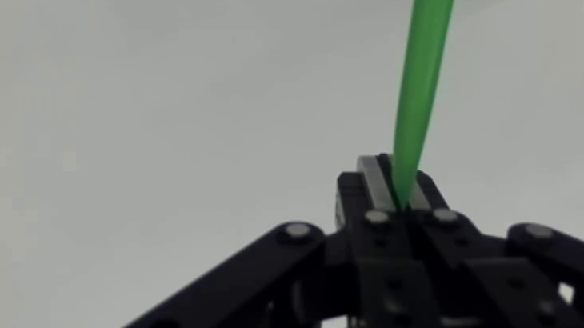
For this image, determine the depth of point (215, 258). Measure in centimeters. Reply in plain English. Seen from the camera, point (215, 258) lies at a depth of 30 centimetres.
camera to point (213, 98) distance pls
Measure in centimeters. Reply in plain English. Measured from the camera, point (213, 98) is 27 centimetres away.
Which one is more distant from the lens: point (95, 313) or point (285, 86)? Reply in plain English. Of point (95, 313) and point (285, 86), the more remote from the camera is point (95, 313).
Tell me if point (10, 162) is nearer to the camera than 15 centimetres. no
Estimate the camera's range to point (47, 229). Measure in centimeters. Reply in plain English. Point (47, 229) has a depth from the camera of 30 centimetres.
Is the separation between point (491, 210) and the camera under 10 centimetres? no
How much distance lies between point (491, 210) and point (213, 98), point to point, in centimeters? Reply in plain English. The distance separating point (491, 210) and point (213, 98) is roughly 15 centimetres.
How far are point (10, 162) and point (95, 313) from each other, in centimeters? Reply in plain English. The Euclidean distance from point (10, 162) to point (95, 313) measures 10 centimetres.
